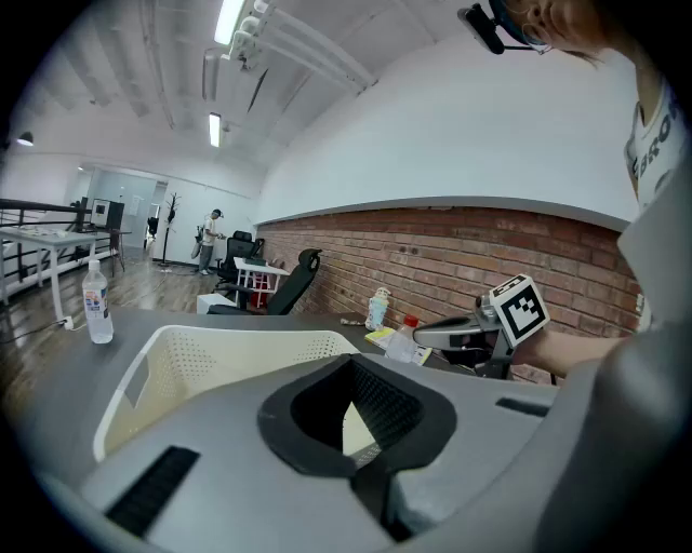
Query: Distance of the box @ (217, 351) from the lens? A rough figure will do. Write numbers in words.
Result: Twenty-four centimetres
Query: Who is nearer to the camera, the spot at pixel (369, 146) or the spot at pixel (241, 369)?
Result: The spot at pixel (241, 369)
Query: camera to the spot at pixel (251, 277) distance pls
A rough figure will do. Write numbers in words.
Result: One hundred ninety-eight centimetres
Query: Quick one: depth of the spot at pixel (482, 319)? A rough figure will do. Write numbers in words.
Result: Twenty centimetres
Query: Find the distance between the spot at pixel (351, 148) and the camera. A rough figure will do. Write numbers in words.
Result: One hundred ten centimetres
